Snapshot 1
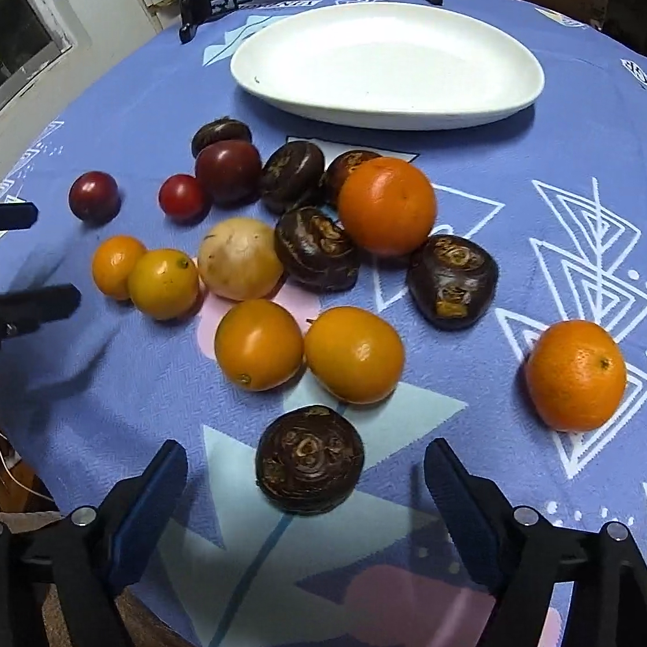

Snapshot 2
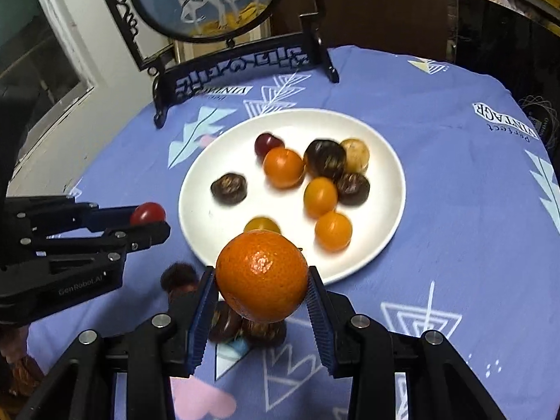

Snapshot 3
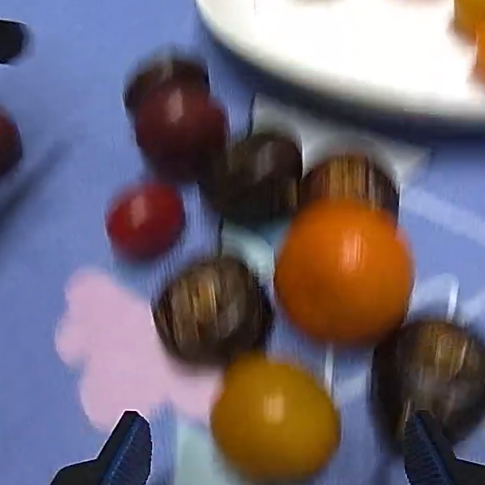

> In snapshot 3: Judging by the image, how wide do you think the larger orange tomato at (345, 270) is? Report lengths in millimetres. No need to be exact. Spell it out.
Forty-three millimetres
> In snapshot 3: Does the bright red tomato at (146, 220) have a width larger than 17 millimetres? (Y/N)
Y
